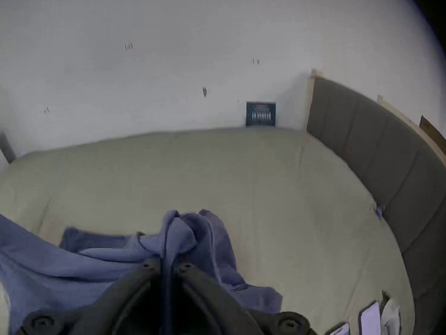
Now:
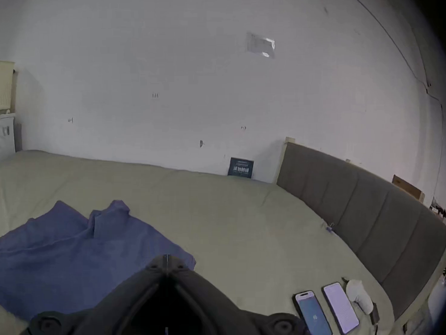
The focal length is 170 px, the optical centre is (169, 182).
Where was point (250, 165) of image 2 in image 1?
[271, 109]
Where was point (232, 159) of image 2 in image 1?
[249, 104]
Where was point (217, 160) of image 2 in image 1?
[230, 107]
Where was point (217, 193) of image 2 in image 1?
[237, 162]
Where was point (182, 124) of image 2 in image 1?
[174, 73]
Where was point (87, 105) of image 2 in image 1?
[57, 88]
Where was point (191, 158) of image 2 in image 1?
[197, 112]
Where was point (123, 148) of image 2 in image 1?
[112, 121]
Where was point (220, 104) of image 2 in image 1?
[218, 37]
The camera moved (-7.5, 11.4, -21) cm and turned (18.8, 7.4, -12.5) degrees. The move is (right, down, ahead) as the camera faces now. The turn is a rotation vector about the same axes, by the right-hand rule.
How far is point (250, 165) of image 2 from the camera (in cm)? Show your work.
Same point in image 1: (271, 109)
Lens distortion: too large to triangulate
Depth: about 112.2 cm
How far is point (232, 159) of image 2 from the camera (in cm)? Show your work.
Same point in image 1: (249, 104)
Lens distortion: too large to triangulate
Depth: about 112.0 cm
